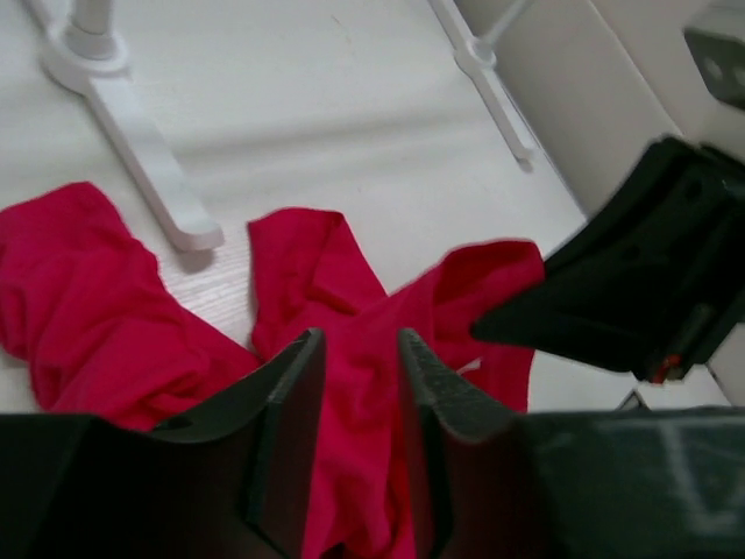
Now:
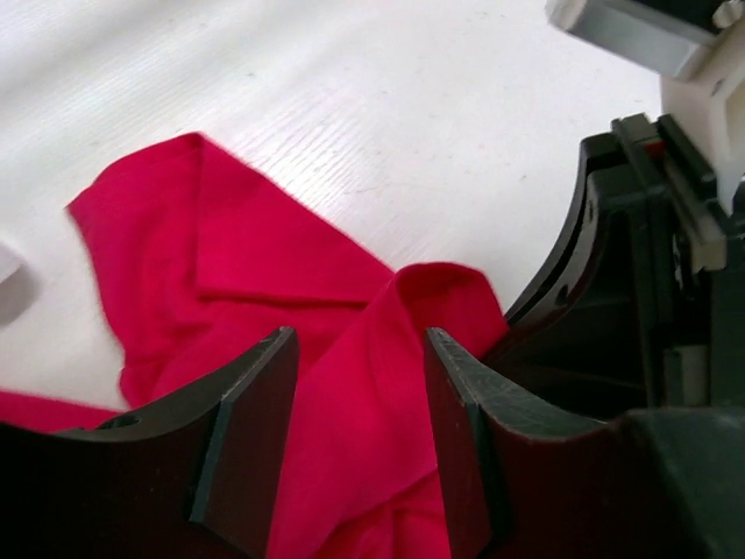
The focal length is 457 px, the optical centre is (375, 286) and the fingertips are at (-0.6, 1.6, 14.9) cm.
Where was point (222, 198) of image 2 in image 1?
[336, 251]
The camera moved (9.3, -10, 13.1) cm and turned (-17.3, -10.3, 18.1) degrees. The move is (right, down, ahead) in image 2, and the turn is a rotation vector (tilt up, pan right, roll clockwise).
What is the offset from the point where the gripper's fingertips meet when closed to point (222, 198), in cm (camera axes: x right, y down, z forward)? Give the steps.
In image 1: (336, 251)
Lens distortion: small
With the camera's turn undone = (336, 251) rotated by (17.3, 10.3, -18.1) degrees = (385, 108)
Shift in x = 385 - 222 = 163 px
Pixels from centre = 385 - 375 = 10 px
Depth = (focal length * move right - pixels from centre * move ahead) / shift = (457 * 9.3 - 10 * 13.1) / 163 = (4250.1 - 131) / 163 = 4119.1 / 163 = 25.3 cm
Right of the camera = (x - centre x) * depth / focal length = (222 - 375) * 25.3 / 457 = -8.5 cm
Down from the camera = (y - centre y) * depth / focal length = (198 - 286) * 25.3 / 457 = -4.9 cm
Offset = (right, down, depth) - fingertips = (-8.5, -4.9, 25.3) - (-0.6, 1.6, 14.9) = (-7.9, -6.5, 10.4) cm
Is that point where the fingertips would close? no
